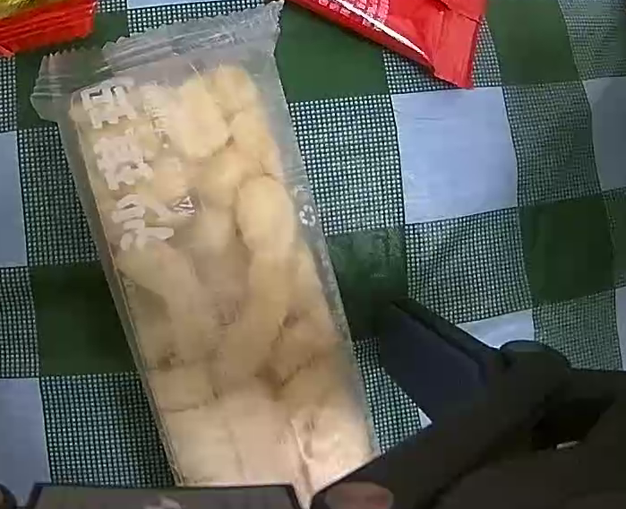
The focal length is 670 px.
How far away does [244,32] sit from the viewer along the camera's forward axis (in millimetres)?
130

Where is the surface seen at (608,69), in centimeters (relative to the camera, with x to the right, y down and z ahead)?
(8.3, -4.6, 16.5)

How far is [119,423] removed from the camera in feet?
0.446

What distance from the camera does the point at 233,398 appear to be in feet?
0.383

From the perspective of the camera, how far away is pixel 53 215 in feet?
0.440

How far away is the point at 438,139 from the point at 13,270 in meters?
0.100

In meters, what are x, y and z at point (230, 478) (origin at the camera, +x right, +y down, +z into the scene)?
(-0.014, 0.042, 0.118)

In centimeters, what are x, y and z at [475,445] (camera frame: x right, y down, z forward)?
(2.0, 2.3, 7.7)

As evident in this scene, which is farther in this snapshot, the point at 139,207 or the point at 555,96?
the point at 555,96

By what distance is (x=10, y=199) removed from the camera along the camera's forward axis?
0.433ft

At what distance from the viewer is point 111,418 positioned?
0.445ft

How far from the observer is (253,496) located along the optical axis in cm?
6.6

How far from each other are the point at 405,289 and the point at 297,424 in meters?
0.044

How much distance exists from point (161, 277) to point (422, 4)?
0.088 m

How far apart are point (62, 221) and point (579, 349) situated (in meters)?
0.128

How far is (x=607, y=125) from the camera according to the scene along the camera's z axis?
0.540 feet

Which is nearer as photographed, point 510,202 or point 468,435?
point 468,435

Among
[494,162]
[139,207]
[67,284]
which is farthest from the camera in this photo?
[494,162]

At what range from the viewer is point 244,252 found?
0.383ft

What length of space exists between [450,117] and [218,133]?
0.207ft

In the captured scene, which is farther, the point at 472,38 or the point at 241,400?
the point at 472,38

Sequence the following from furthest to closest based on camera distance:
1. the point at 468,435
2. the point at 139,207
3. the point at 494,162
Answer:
1. the point at 494,162
2. the point at 139,207
3. the point at 468,435

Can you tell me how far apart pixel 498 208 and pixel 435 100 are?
0.030m
